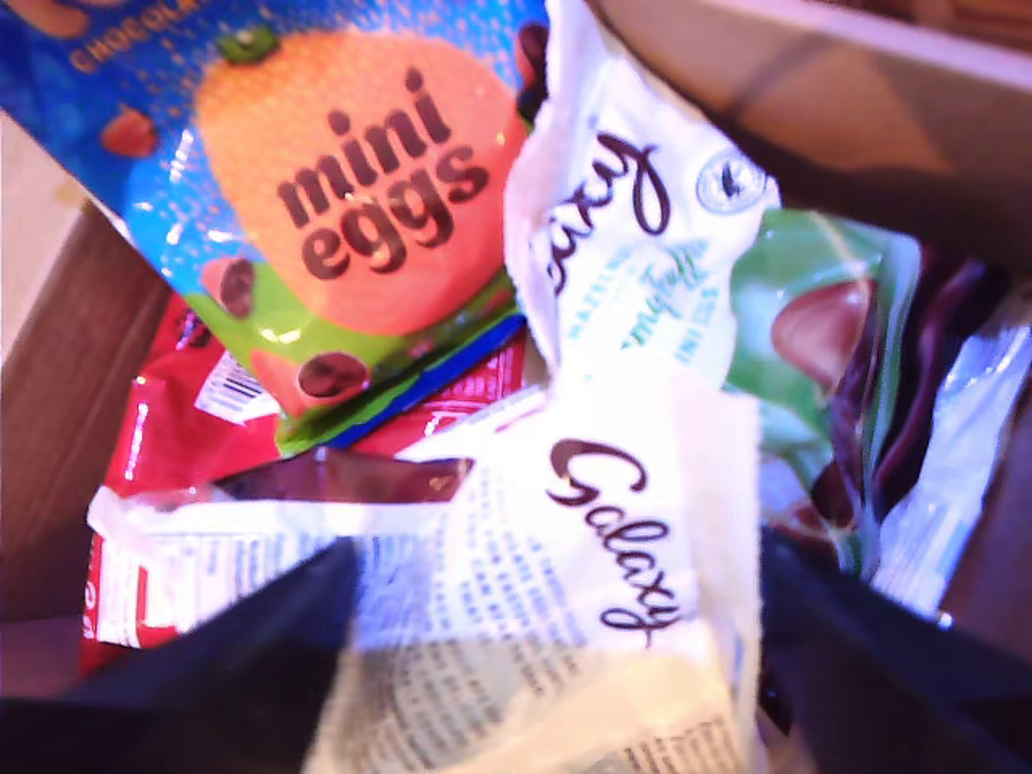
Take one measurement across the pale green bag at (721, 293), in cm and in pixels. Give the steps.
Real span ≈ 9.4 cm
Edge pixels: (517, 162), (930, 429)
Apparent span = √((930 - 517)² + (429 - 162)²) = 492 px
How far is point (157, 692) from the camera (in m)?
0.081
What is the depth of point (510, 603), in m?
0.103
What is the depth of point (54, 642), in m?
0.192
